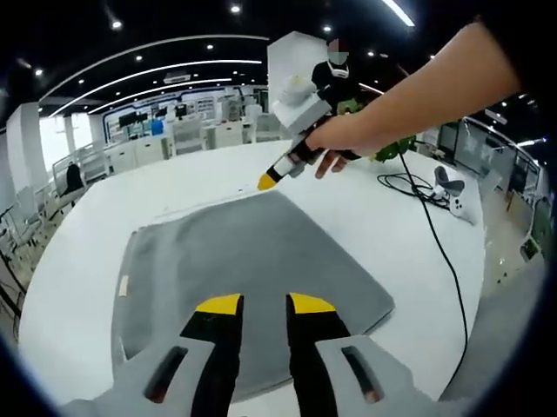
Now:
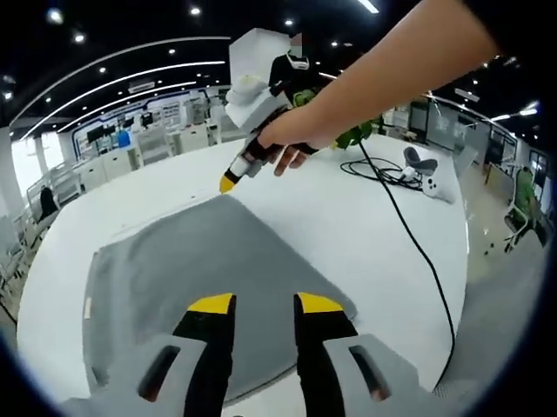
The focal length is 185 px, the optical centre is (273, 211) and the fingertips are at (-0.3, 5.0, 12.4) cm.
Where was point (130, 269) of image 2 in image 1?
[178, 252]
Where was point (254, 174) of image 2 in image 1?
[296, 174]
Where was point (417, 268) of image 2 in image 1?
[442, 275]
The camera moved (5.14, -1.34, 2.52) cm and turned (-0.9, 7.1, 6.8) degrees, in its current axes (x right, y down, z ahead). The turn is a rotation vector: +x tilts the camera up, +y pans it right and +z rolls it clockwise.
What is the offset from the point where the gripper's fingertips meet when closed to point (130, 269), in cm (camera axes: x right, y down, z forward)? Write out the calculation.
Same point in image 1: (178, 252)
Lens distortion: too large to triangulate
Estimated depth ≈ 23.3 cm
Right of the camera ≈ -24.2 cm
Down from the camera ≈ 9.9 cm
From the fingertips = (right, down, depth) - fingertips = (-24.2, 9.9, 23.3) - (-0.3, 5.0, 12.4) = (-23.9, 4.9, 10.9) cm
Is that point where the fingertips would close? no
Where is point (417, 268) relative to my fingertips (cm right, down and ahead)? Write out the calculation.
Same point in image 1: (442, 275)
Lens distortion: too large to triangulate
Estimated depth ≈ 22.0 cm
Right of the camera ≈ 23.2 cm
Down from the camera ≈ 9.1 cm
From the fingertips = (right, down, depth) - fingertips = (23.2, 9.1, 22.0) - (-0.3, 5.0, 12.4) = (23.5, 4.1, 9.6) cm
Is that point where the fingertips would close? no
